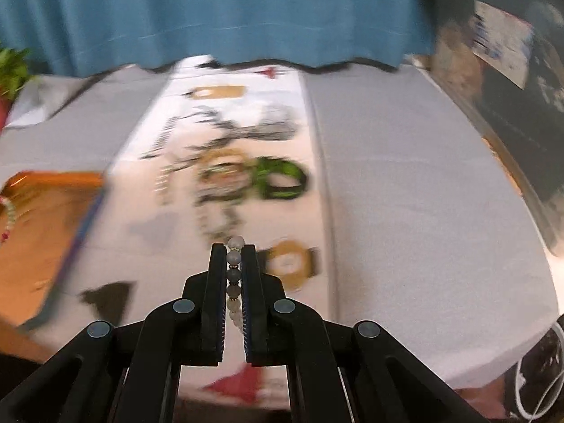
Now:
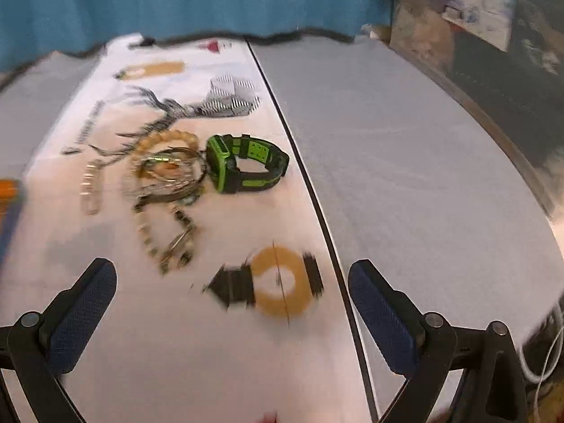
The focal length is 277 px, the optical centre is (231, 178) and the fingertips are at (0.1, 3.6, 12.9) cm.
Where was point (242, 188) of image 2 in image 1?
[275, 196]
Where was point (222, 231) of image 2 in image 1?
[257, 224]
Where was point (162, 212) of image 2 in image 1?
[216, 207]
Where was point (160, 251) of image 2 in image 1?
[212, 233]
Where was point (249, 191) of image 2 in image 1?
[279, 199]
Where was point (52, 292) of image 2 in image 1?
[130, 255]
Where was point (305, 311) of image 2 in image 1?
[301, 286]
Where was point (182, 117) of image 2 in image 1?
[237, 138]
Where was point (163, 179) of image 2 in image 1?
[218, 185]
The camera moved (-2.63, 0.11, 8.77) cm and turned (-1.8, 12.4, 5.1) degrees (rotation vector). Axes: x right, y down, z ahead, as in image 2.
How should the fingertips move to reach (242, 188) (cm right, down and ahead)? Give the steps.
In image 1: (275, 196)
Lens distortion: small
Corrected for the turn = (275, 196) rotated by (1.8, -12.4, -5.1) degrees = (216, 186)
Parallax in x = 216 - 242 = -26 px
Pixels from centre = 216 - 231 = -15 px
Depth = (focal length * move right - pixels from centre * move ahead) / parallax = (277 * (-2.63) - (-15) * 8.77) / (-26) = (-728.51 - (-131.55)) / (-26) = -596.96 / (-26) = 23.0 cm
Right of the camera = (x - centre x) * depth / focal length = (242 - 231) * 23.0 / 277 = 0.9 cm
Down from the camera = (y - centre y) * depth / focal length = (188 - 178) * 23.0 / 277 = 0.8 cm
Offset = (right, down, depth) - fingertips = (0.9, 0.8, 23.0) - (0.1, 3.6, 12.9) = (0.8, -2.8, 10.1) cm
If I closed now, would that point be between the fingertips? no
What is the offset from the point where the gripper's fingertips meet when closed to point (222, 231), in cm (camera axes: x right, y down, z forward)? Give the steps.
In image 1: (257, 224)
Lens distortion: small
Corrected for the turn = (257, 224) rotated by (1.8, -12.4, -5.1) degrees = (201, 215)
Parallax in x = 201 - 222 = -21 px
Pixels from centre = 201 - 231 = -30 px
Depth = (focal length * move right - pixels from centre * move ahead) / parallax = (277 * (-2.63) - (-30) * 8.77) / (-21) = (-728.51 - (-263.1)) / (-21) = -465.41 / (-21) = 22.2 cm
Right of the camera = (x - centre x) * depth / focal length = (222 - 231) * 22.2 / 277 = -0.7 cm
Down from the camera = (y - centre y) * depth / focal length = (231 - 178) * 22.2 / 277 = 4.2 cm
Offset = (right, down, depth) - fingertips = (-0.7, 4.2, 22.2) - (0.1, 3.6, 12.9) = (-0.8, 0.6, 9.3) cm
If I closed now, would that point be between the fingertips? no
